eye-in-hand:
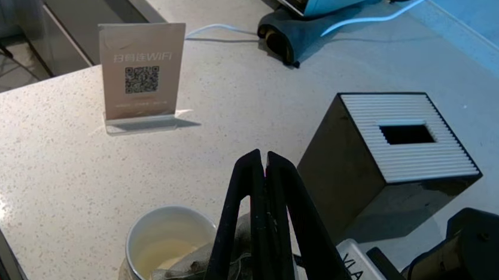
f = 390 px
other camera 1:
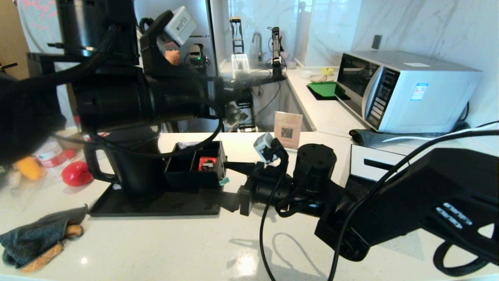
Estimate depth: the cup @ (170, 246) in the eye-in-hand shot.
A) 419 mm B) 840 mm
A
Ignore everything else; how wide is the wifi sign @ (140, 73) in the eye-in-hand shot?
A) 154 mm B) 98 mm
B
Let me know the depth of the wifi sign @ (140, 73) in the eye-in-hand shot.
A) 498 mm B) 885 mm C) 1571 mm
A
